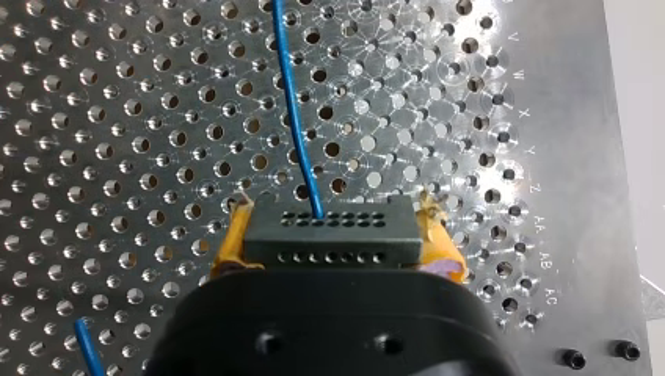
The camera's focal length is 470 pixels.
> I want the one farther from the camera, the connector at 325,227 or the spot at pixel 433,295.
The connector at 325,227.
> Estimate the distance between the camera and the spot at pixel 577,209. Roughly is fine.
255 mm.
> Guess how far the spot at pixel 57,140 is from the lens. Roughly is fine.
254 mm.
> Is the spot at pixel 650,354 more remote from the camera than the spot at pixel 375,218?
Yes.
> What is the distance between the camera and the spot at pixel 369,102? Roughly is fine.
252 mm.
> Would you say the spot at pixel 585,18 lies more than 200 mm from where the camera is?
Yes.
